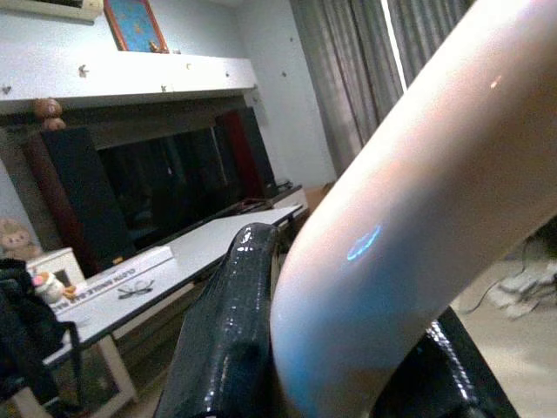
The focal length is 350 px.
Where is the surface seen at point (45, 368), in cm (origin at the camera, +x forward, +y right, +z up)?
(83.3, -55.2, -38.8)

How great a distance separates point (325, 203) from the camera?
6.1 centimetres

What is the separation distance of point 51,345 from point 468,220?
1.09m

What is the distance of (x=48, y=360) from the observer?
0.87 metres

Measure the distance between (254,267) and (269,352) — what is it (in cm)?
1.7

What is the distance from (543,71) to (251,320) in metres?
0.06

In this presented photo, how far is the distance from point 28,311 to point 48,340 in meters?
0.09

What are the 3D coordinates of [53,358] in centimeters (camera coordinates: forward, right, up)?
(86.7, -55.6, -37.8)

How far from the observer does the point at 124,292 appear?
1.24 m

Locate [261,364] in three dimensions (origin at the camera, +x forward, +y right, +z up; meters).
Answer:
(0.055, -0.003, -0.025)

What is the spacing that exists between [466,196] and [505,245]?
0.044 ft

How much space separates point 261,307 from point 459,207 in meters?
0.04

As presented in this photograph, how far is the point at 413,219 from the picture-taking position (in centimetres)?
5.4

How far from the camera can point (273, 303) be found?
6.2 cm

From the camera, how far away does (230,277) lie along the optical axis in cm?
6.7

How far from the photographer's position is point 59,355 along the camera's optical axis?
874mm

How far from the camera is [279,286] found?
0.06 metres

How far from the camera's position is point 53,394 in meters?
0.83
